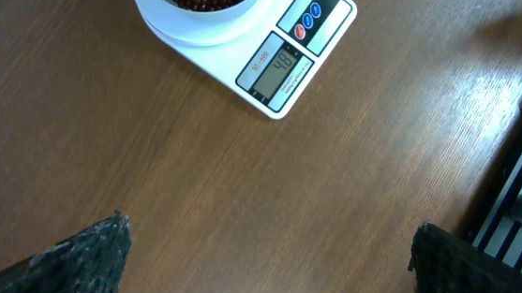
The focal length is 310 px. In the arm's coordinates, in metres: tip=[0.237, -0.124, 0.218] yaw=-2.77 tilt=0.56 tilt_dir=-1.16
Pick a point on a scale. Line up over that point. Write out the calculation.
Scale: pixel (263, 50)
Going straight down, the gripper lands at: (279, 183)
Offset right in the image ~ -0.018 m
Offset up in the image ~ 0.138 m
Image right, in the arm's axes = (cos(yaw), sin(yaw)) = (cos(-2.77), sin(-2.77)) = (-0.932, -0.363)
Image up, in the arm's axes = (-sin(yaw), cos(yaw)) = (0.363, -0.932)
Move = offset right * image right + offset up * image up = -0.018 * (-0.932, -0.363) + 0.138 * (0.363, -0.932) = (0.067, -0.122) m
Goal = tip + move = (0.237, -0.124) + (0.067, -0.122) = (0.304, -0.246) m
Distance to move = sqrt(0.067**2 + (-0.122)**2) = 0.139 m
Lined up to begin with (within 0.02 m)? 0.139 >= 0.02, so no
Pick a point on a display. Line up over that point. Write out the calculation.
Display: pixel (276, 72)
Going straight down, the gripper lands at: (279, 183)
Offset right in the image ~ -0.004 m
Offset up in the image ~ 0.115 m
Image right, in the arm's axes = (cos(yaw), sin(yaw)) = (cos(-2.77), sin(-2.77)) = (-0.932, -0.363)
Image up, in the arm's axes = (-sin(yaw), cos(yaw)) = (0.363, -0.932)
Move = offset right * image right + offset up * image up = -0.004 * (-0.932, -0.363) + 0.115 * (0.363, -0.932) = (0.045, -0.106) m
Goal = tip + move = (0.237, -0.124) + (0.045, -0.106) = (0.282, -0.230) m
Distance to move = sqrt(0.045**2 + (-0.106)**2) = 0.115 m
Lined up to begin with (within 0.02 m)? 0.115 >= 0.02, so no
